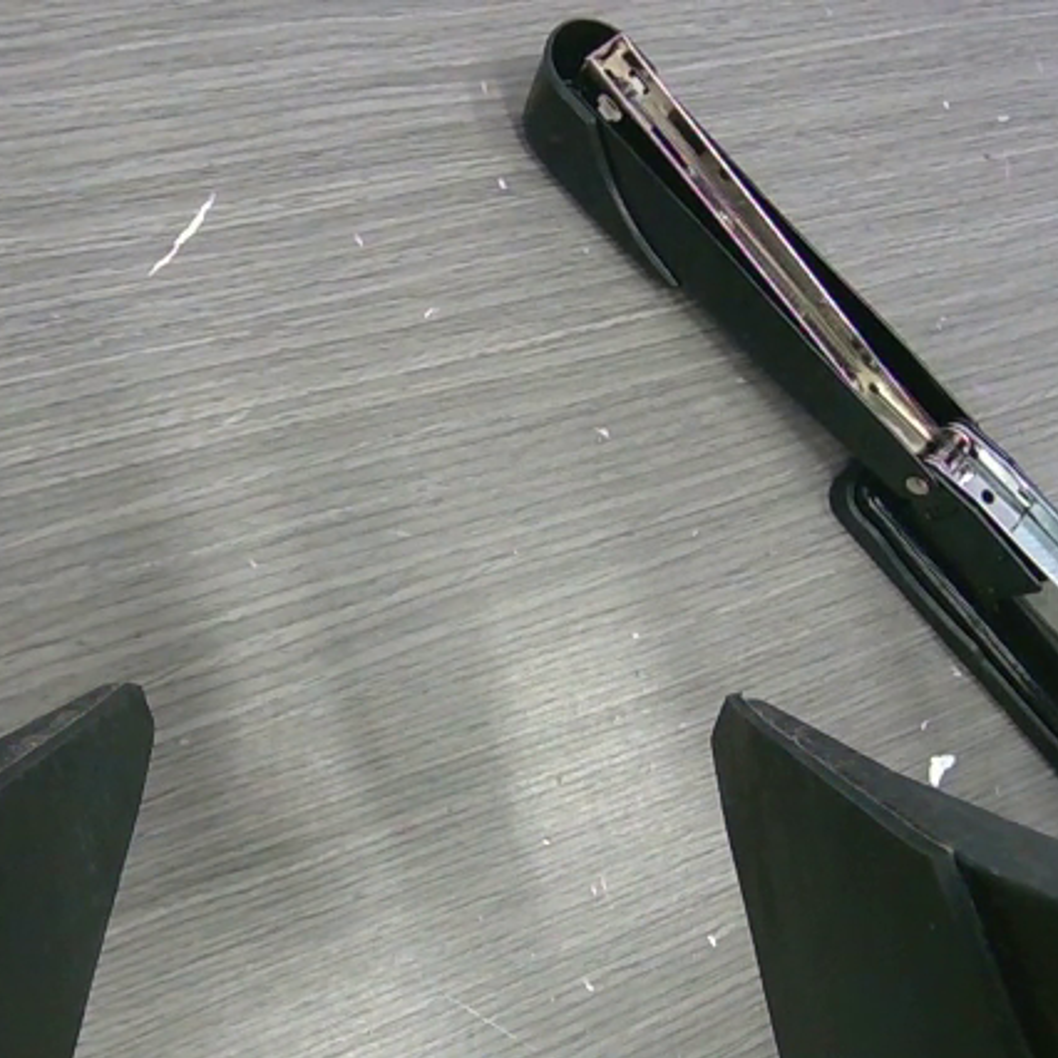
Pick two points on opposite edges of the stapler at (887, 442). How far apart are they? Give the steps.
True span: about 3.8 cm
Edges: (830, 492), (946, 391)
Span in pixels = sqrt((946 - 830)^2 + (492 - 391)^2) = 154 px
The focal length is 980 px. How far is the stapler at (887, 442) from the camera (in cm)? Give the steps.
Distance from the camera = focal length * true span / span in pixels = 980 * 3.8 / 154 = 24.2 cm
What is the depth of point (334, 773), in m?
0.223
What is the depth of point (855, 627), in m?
0.264
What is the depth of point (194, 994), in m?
0.209
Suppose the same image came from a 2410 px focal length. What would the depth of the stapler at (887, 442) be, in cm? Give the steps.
Distance from the camera = focal length * true span / span in pixels = 2410 * 3.8 / 154 = 59.5 cm
